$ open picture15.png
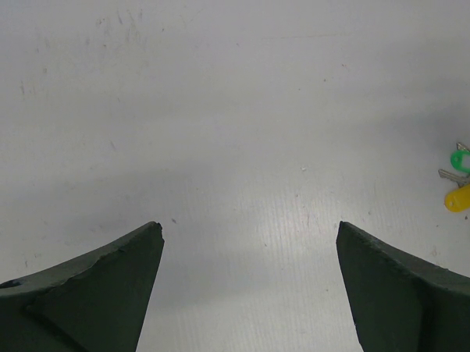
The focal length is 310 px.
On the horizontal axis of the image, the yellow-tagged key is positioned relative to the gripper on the right.
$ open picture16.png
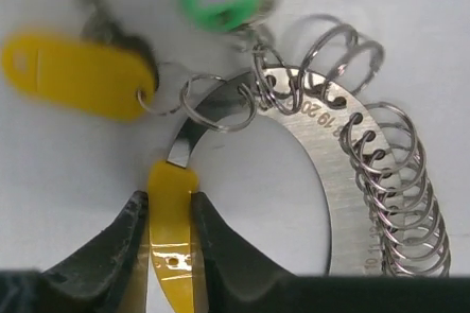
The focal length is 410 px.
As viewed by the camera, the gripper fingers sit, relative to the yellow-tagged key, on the right.
